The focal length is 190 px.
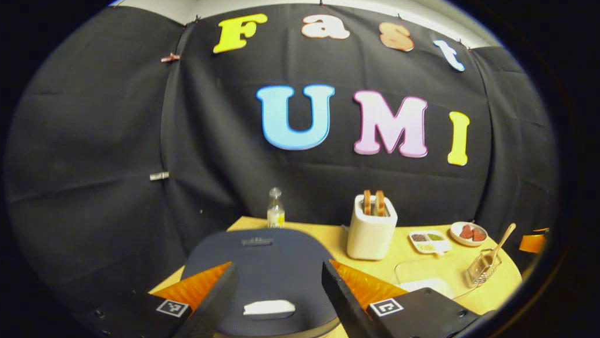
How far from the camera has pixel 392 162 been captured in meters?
0.716

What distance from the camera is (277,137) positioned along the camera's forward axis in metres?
0.738

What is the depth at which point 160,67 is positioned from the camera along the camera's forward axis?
62.4 centimetres

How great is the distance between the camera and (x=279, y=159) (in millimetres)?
746

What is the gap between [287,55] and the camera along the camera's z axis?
68.8 centimetres

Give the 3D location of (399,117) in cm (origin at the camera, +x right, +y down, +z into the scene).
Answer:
(42.7, -24.9, 68.2)

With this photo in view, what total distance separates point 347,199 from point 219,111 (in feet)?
2.290

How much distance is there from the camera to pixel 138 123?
563mm

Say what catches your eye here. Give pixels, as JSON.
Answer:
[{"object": "holder", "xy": [483, 266]}, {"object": "dark-lidded rice cooker", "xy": [262, 257]}]

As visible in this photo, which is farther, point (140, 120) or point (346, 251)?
point (140, 120)

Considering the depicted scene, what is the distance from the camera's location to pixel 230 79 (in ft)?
2.370

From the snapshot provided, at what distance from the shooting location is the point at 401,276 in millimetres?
369

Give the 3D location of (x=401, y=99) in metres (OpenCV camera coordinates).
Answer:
(0.450, -0.346, 0.667)

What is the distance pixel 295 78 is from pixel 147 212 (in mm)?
934

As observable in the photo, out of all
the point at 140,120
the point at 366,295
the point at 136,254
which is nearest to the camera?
the point at 366,295

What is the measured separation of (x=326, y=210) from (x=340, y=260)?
30.3 centimetres

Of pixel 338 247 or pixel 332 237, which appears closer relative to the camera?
pixel 338 247

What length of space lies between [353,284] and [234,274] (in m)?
0.092
